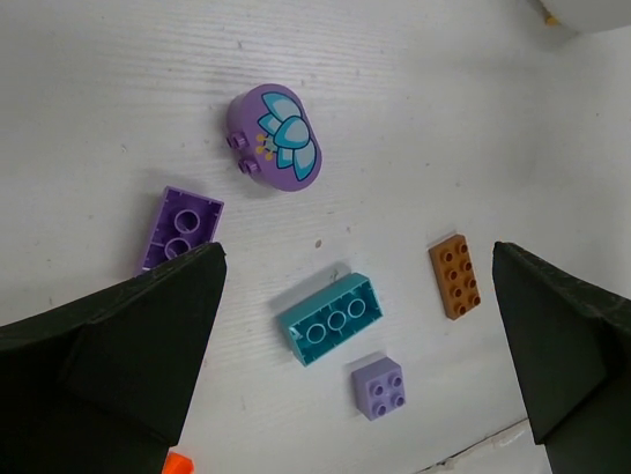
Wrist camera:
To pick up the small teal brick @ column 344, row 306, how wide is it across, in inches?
Approximately 1.5 inches.
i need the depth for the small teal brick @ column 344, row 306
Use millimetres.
Around 301 millimetres.
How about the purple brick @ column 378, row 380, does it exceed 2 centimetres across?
Yes.
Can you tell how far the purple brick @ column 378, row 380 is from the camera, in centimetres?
It's 32.3 centimetres away.
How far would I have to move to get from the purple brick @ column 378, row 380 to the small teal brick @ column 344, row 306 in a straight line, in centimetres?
I get 6.6 centimetres.
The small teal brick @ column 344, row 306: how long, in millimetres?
About 65 millimetres, I think.
